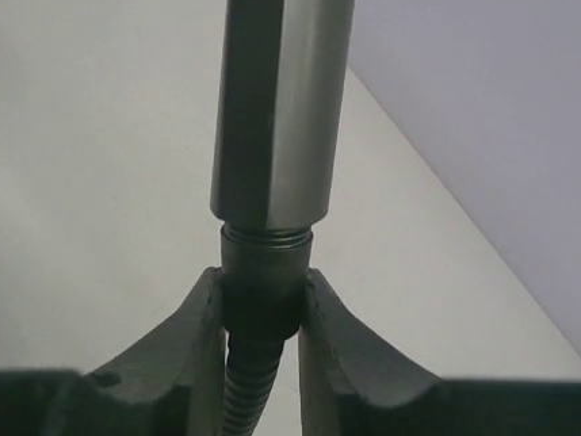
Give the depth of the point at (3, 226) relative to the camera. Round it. 11 inches
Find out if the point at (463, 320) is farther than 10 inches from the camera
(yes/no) yes
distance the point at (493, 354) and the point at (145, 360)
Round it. 24 inches
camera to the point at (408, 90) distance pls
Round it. 27 inches
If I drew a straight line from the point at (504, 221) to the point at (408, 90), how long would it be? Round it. 9 inches
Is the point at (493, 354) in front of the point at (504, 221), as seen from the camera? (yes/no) yes
